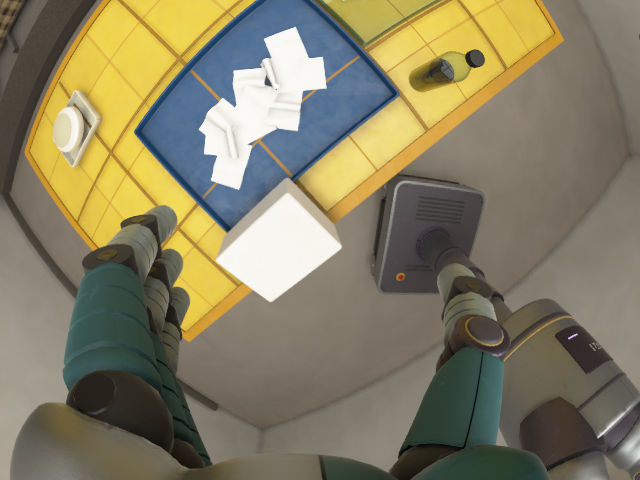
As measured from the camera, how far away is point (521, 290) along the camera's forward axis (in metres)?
1.711

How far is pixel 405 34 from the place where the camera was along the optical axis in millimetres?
561

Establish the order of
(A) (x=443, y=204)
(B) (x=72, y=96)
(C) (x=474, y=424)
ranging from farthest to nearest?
(A) (x=443, y=204) > (B) (x=72, y=96) > (C) (x=474, y=424)

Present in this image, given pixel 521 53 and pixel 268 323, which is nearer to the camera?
pixel 521 53

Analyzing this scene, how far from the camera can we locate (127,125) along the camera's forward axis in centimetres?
63.0

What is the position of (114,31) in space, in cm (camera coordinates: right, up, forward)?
(-67.5, 68.4, 49.6)

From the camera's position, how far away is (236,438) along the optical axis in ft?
7.213

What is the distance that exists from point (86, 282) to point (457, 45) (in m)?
0.908

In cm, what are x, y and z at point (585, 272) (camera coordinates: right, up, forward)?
(199.7, -24.5, 129.3)

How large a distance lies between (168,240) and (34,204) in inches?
87.65

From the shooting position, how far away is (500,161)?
1.407 meters

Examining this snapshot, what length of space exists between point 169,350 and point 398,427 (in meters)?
2.122

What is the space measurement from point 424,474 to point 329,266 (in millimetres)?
1632

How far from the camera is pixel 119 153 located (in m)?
0.668

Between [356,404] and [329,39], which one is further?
[356,404]

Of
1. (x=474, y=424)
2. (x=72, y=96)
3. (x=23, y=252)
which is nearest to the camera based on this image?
(x=474, y=424)

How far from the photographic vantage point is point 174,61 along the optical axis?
57.2 cm

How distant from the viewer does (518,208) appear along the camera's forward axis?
5.024 feet

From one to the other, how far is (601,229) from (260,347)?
3.015 m

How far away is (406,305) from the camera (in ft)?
5.946

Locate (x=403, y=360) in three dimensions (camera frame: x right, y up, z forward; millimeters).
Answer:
(713, -1029, 2051)

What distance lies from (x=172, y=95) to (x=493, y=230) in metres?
1.938
